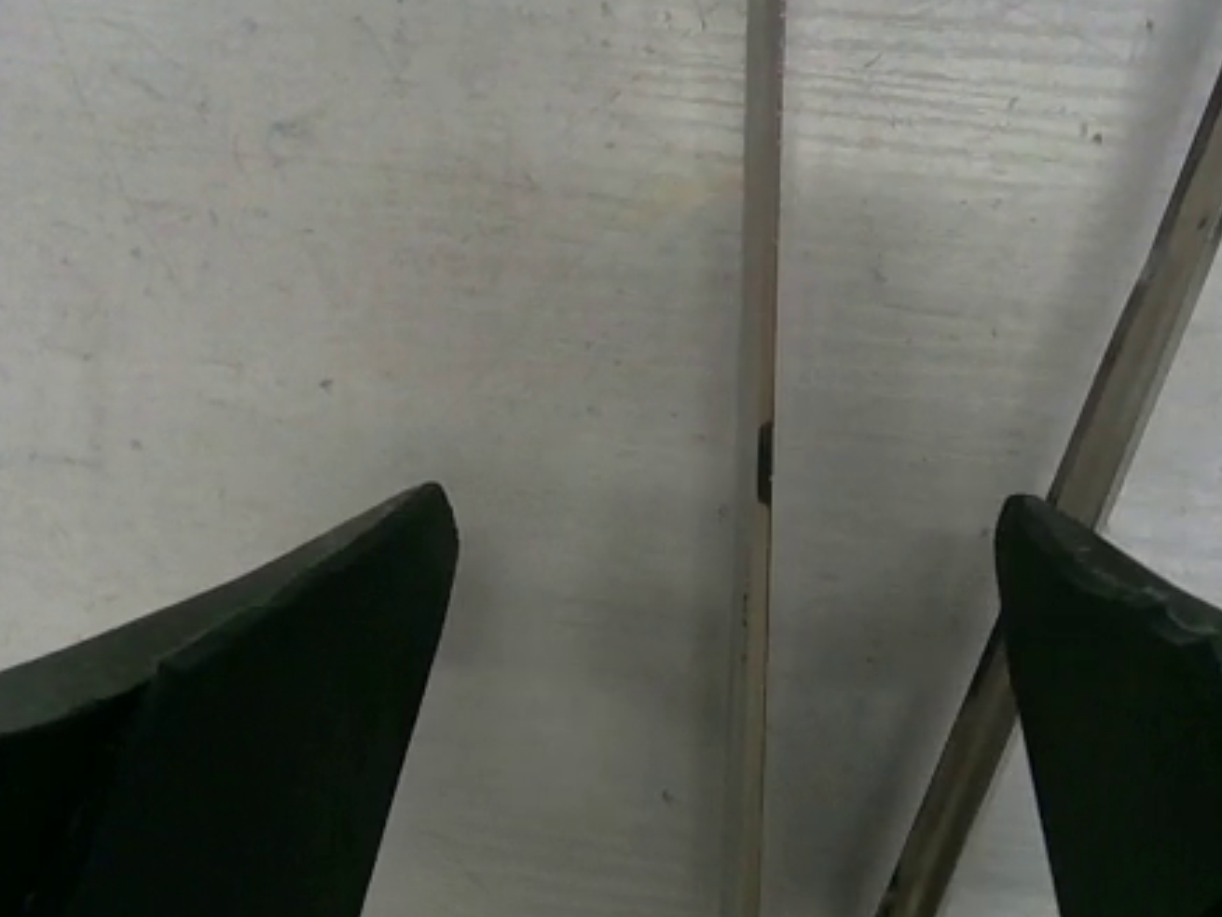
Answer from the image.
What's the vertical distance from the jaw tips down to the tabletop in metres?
0.024 m
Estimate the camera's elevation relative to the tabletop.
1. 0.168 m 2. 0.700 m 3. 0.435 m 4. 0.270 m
1
